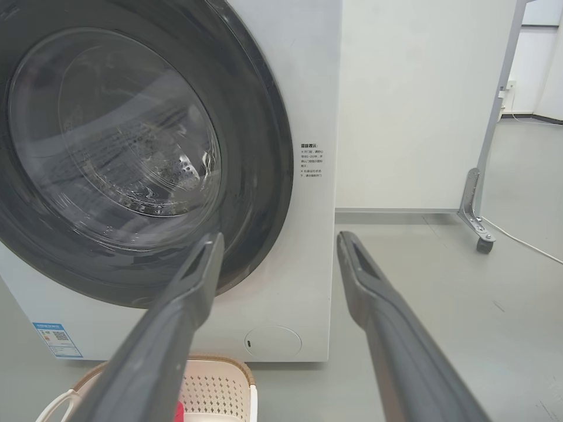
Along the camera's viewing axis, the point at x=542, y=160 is 173.3 centimeters out.
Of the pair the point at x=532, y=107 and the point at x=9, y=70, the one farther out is the point at x=532, y=107.
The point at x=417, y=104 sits 90.4 centimeters from the camera.
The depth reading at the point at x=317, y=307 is 49.6 centimeters.
